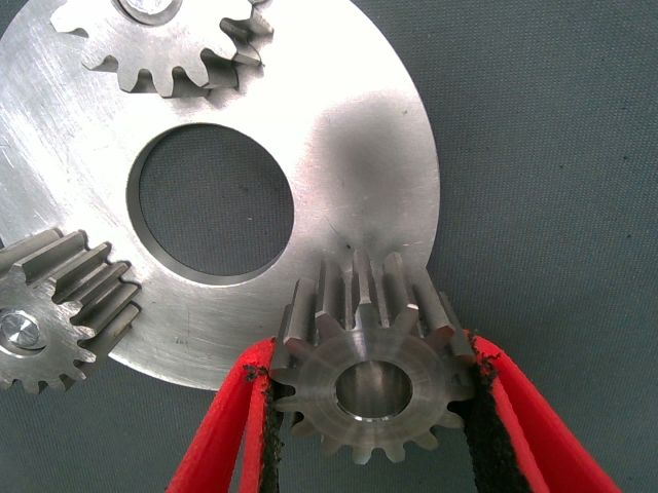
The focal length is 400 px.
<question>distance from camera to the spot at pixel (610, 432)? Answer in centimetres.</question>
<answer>~15.3 cm.</answer>
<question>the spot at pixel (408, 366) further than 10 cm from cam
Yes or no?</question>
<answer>No.</answer>
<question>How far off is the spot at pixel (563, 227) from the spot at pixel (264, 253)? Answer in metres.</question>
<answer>~0.094 m.</answer>
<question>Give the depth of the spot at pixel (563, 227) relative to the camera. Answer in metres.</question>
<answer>~0.122 m.</answer>
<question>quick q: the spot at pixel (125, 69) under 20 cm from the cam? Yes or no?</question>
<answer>Yes.</answer>
